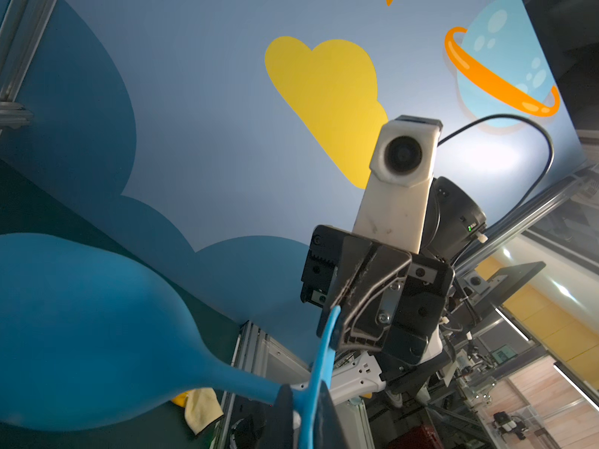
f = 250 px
So how far away from us is point column 452, row 51 in this picture?
1. 29.6cm
2. 54.2cm

2

Which sits further from the lens, point column 221, row 373 or point column 428, row 125?
1. point column 428, row 125
2. point column 221, row 373

1

Give me the range from the camera to point column 458, row 211.
1. 22.1cm
2. 3.5cm
3. 6.4cm
4. 11.9cm

1

